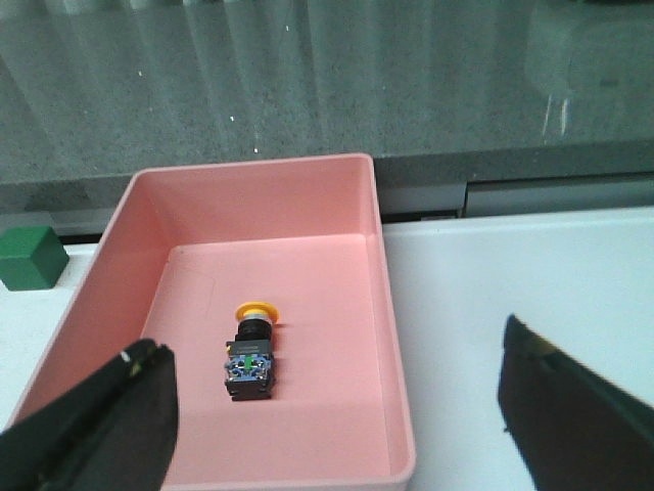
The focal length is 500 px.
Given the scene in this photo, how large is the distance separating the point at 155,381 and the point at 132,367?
11 mm

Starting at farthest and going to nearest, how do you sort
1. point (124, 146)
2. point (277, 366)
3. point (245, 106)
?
point (245, 106) > point (124, 146) > point (277, 366)

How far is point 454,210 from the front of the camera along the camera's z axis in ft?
1.897

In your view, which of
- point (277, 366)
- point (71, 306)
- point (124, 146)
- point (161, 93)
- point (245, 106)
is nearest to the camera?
point (71, 306)

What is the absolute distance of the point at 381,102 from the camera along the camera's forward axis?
0.604m

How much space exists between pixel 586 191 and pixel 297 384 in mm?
377

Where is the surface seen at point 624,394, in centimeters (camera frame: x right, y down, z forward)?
(4.9, 2.6, 8.2)

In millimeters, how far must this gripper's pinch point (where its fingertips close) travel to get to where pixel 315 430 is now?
299

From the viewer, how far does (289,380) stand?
0.429 m

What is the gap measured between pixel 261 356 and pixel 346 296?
0.386 feet

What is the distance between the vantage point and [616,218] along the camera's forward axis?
0.552m

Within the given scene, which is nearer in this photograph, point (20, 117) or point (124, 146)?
point (124, 146)

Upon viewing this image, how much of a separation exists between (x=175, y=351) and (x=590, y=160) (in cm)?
44.8

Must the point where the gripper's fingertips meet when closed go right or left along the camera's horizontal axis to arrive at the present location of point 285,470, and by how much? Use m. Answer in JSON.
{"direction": "left", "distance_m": 0.031}

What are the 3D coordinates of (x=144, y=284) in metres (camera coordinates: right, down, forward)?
(-0.176, 0.050, 0.495)

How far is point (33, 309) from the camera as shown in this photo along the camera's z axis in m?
0.517

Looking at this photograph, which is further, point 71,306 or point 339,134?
point 339,134

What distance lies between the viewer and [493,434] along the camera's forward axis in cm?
38.1

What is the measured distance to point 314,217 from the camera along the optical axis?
0.546 metres

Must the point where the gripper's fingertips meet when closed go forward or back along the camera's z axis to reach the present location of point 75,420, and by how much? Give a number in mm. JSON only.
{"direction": "back", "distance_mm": 36}

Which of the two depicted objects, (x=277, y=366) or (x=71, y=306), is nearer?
(x=71, y=306)

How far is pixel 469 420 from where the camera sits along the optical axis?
0.390 metres

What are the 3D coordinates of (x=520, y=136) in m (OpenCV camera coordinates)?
(0.203, -0.100, 0.523)

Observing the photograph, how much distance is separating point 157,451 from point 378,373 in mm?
336

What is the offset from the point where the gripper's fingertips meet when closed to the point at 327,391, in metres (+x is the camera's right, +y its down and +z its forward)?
(0.000, 0.098, 0.300)

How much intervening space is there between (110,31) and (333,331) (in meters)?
0.734

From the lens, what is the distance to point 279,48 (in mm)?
767
